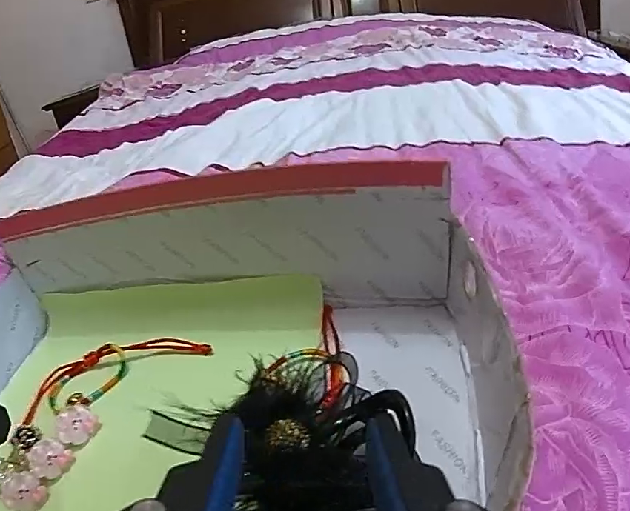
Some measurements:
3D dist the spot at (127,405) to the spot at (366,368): 12 cm
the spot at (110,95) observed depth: 120 cm
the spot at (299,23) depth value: 158 cm
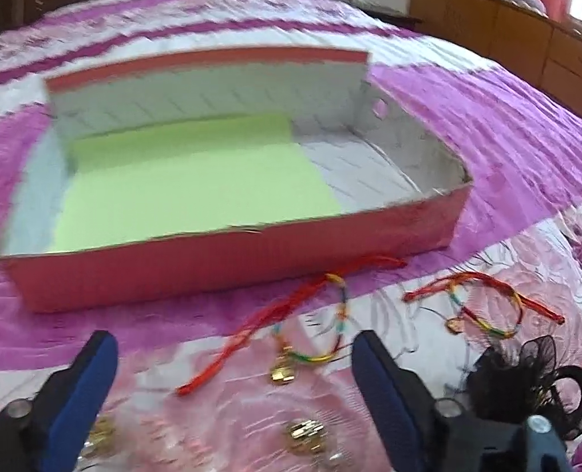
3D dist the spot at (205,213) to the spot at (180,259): 8 cm
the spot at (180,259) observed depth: 15 cm
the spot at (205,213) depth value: 22 cm
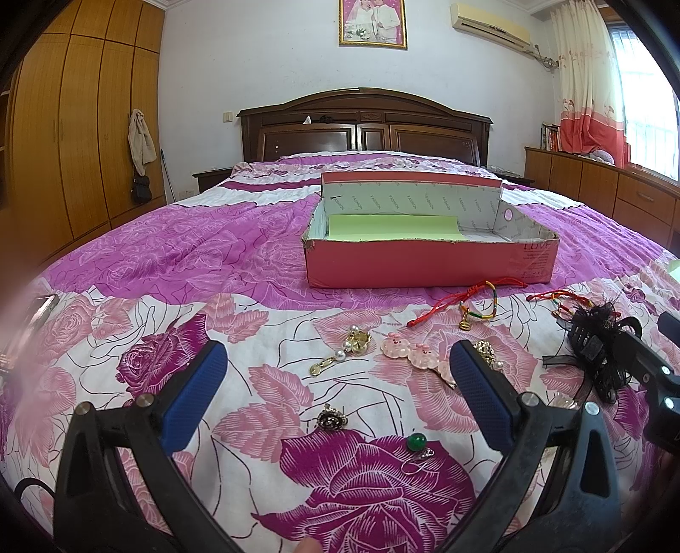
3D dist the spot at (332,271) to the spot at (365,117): 193 cm
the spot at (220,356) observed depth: 10 cm
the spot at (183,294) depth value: 23 cm
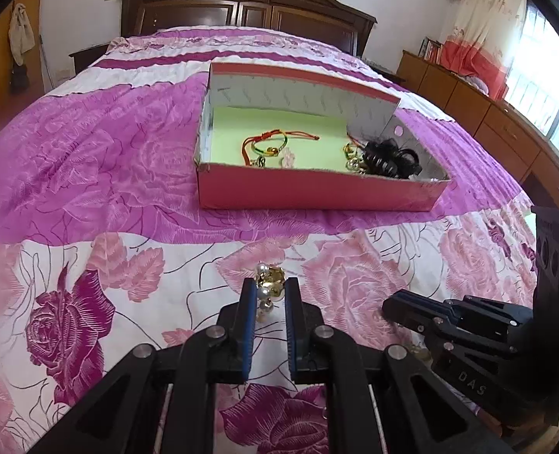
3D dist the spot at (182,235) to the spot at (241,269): 5 cm
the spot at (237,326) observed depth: 8 cm
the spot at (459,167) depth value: 40 cm
